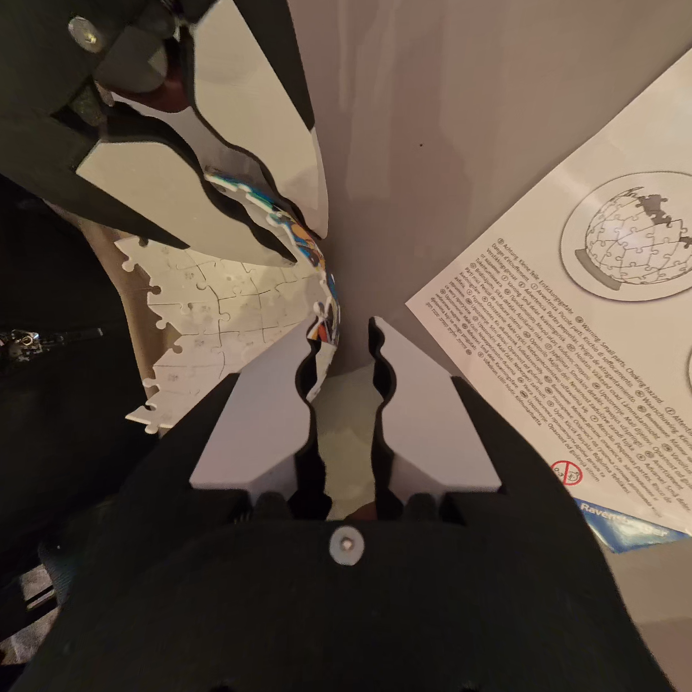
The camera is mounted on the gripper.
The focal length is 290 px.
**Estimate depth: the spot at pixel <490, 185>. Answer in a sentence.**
The camera depth at the spot at pixel <490, 185> is 0.139 metres.

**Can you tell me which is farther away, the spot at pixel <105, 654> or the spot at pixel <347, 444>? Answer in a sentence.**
Comparing how far the spot at pixel <105, 654> and the spot at pixel <347, 444> are from the camera, the farther is the spot at pixel <347, 444>.

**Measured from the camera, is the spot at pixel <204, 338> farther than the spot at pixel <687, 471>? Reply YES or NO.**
YES

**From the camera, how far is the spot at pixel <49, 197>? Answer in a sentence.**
The distance from the camera to the spot at pixel <49, 197> is 0.092 metres.

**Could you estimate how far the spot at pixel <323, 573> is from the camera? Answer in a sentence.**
Looking through the camera, the spot at pixel <323, 573> is about 0.046 metres away.

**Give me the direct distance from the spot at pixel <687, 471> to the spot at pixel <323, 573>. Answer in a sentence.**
The real-world distance between the spot at pixel <687, 471> and the spot at pixel <323, 573> is approximately 0.156 metres.

